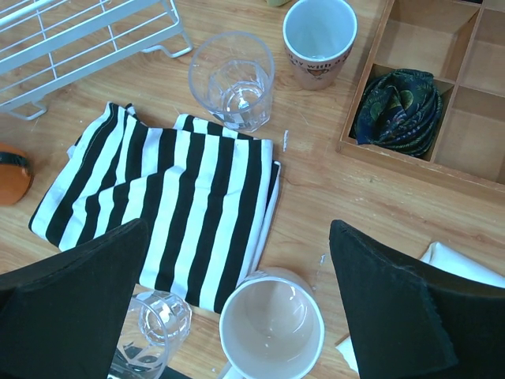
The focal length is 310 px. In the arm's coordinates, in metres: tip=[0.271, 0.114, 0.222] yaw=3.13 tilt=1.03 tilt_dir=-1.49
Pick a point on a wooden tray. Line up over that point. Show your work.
Wooden tray: pixel (451, 39)
Spot straight below the gripper: (270, 233)
Offset right in the picture ≈ 0.208 m
Offset up in the picture ≈ 0.218 m
Picture right, in the arm's axes = (cos(yaw), sin(yaw)) = (cos(3.13), sin(3.13)) = (-1.000, 0.012)
Picture up, in the arm's axes = (-sin(yaw), cos(yaw)) = (-0.012, -1.000)
Move = offset right * picture right + offset up * picture up = 0.208 * (-1.000, 0.012) + 0.218 * (-0.012, -1.000) = (-0.211, -0.216) m
Goal = tip + move = (0.271, 0.114) + (-0.211, -0.216) = (0.060, -0.102) m
Distance to move = sqrt((-0.211)^2 + (-0.216)^2) = 0.302 m
Lined up before the move (within 0.02 m)? 0.302 >= 0.02, so no
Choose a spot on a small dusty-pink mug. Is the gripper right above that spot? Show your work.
Small dusty-pink mug: pixel (319, 28)
Spot straight below the gripper: (270, 233)
Offset right in the picture ≈ 0.058 m
Offset up in the picture ≈ 0.215 m
Picture right, in the arm's axes = (cos(yaw), sin(yaw)) = (cos(3.13), sin(3.13)) = (-1.000, 0.012)
Picture up, in the arm's axes = (-sin(yaw), cos(yaw)) = (-0.012, -1.000)
Move = offset right * picture right + offset up * picture up = 0.058 * (-1.000, 0.012) + 0.215 * (-0.012, -1.000) = (-0.061, -0.214) m
Goal = tip + move = (0.271, 0.114) + (-0.061, -0.214) = (0.210, -0.100) m
Distance to move = sqrt((-0.061)^2 + (-0.214)^2) = 0.223 m
Lined up (within 0.02 m)? 0.223 >= 0.02, so no
